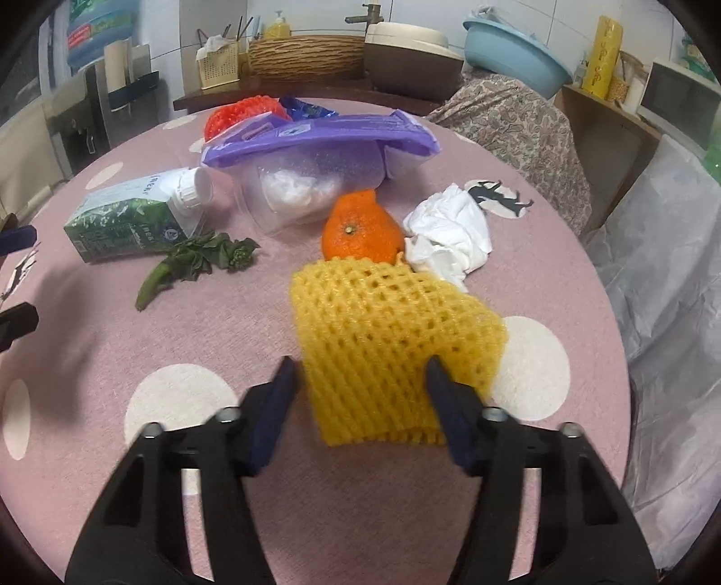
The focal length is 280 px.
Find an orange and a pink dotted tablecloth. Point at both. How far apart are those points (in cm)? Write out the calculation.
Orange: pixel (361, 230), depth ≈ 15.1 cm
Pink dotted tablecloth: pixel (135, 342), depth ≈ 12.1 cm
Gap across the image ≈ 14.8 cm
Depth gap = 15.1 − 12.1 = 3.0 cm
Distance = √(gap across the image² + depth gap²) = √(14.8² + 3.0²) = 15.1 cm
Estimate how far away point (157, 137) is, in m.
0.321
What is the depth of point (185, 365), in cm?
12.0
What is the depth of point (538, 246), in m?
0.209
